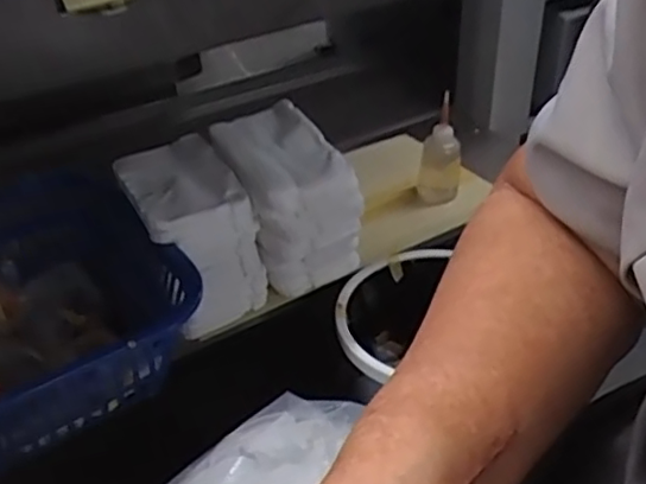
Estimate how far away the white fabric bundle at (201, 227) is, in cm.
97.1
